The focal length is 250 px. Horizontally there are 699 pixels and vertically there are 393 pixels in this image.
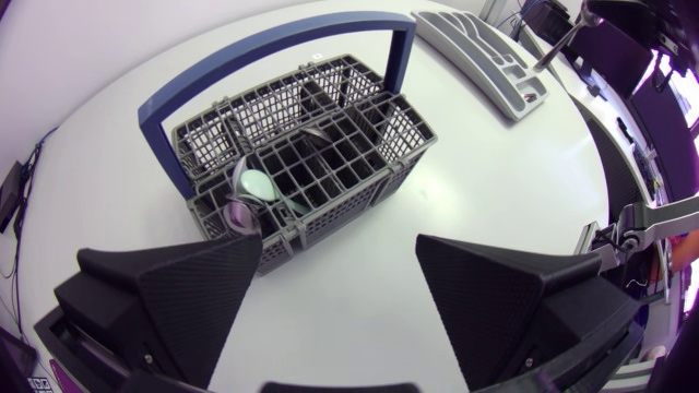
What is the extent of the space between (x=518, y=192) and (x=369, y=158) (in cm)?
31.6

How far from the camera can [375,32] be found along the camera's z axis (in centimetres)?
51.4

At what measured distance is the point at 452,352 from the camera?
9.10 inches

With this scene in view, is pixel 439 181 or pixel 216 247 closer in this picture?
pixel 216 247

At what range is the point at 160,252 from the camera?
52mm

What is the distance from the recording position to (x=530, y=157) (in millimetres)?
389

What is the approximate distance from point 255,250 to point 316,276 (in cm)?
19.4

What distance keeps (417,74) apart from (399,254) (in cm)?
35.4

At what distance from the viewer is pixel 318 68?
0.254 metres

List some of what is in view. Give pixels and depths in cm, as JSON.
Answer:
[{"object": "basket", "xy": [327, 153], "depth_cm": 20.5}, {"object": "pale green spoon", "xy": [257, 182], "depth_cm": 17.2}]

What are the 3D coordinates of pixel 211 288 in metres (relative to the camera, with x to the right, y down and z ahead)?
(-0.039, 0.034, 0.062)

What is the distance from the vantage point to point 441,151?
1.202 feet

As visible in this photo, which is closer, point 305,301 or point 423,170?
point 305,301

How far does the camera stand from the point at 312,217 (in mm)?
176

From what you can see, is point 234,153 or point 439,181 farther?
point 439,181

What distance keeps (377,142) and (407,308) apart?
19.6 centimetres

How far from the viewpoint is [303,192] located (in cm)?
18.5

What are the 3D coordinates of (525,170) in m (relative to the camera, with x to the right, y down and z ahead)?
(0.353, -0.014, 0.372)
